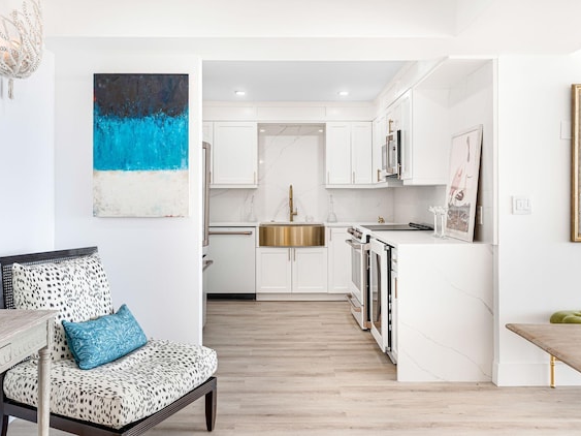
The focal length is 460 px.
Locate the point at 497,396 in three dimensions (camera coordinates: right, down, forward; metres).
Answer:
(1.29, 1.11, 2.87)

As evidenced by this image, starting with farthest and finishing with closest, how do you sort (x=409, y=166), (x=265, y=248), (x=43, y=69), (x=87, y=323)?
1. (x=265, y=248)
2. (x=409, y=166)
3. (x=43, y=69)
4. (x=87, y=323)

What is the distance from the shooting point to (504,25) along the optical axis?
2.55m

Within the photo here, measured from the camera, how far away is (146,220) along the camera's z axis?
3113 millimetres

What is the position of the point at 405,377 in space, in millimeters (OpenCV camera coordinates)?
(772, 1074, 3115)

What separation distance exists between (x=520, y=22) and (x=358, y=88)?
2586mm

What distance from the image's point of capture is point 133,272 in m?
3.12

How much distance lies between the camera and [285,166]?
6.33 metres

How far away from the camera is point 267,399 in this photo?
2845mm

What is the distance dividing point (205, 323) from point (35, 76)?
273 cm

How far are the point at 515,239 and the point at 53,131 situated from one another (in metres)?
3.11

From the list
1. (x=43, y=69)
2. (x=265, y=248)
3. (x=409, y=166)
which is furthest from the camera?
(x=265, y=248)

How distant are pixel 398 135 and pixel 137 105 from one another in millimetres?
2343

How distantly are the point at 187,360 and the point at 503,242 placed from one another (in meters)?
2.12

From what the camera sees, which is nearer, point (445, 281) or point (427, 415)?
point (427, 415)

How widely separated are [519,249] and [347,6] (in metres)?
1.91

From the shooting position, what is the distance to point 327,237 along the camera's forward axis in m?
5.73

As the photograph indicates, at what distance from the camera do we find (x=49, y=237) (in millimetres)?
3018

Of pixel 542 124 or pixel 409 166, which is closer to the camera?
pixel 542 124

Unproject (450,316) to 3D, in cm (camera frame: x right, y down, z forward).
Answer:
(108, 66, 311)

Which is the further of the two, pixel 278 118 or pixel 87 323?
pixel 278 118

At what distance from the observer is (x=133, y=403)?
1908mm

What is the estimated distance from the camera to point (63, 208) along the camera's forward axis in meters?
3.08
